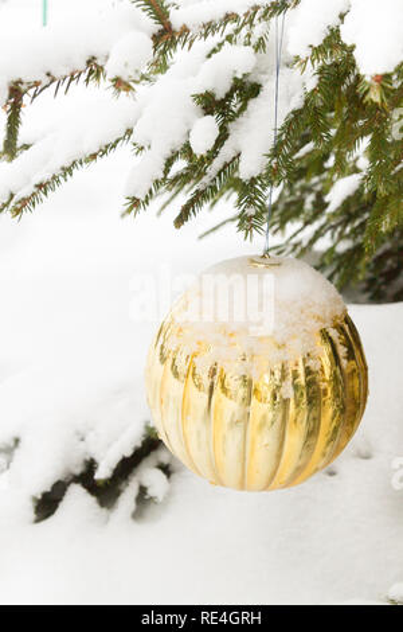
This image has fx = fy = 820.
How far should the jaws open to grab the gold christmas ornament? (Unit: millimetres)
95 millimeters
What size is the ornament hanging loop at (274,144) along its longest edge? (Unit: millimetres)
109 millimeters
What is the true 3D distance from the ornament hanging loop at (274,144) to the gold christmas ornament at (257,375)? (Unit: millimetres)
94 millimeters
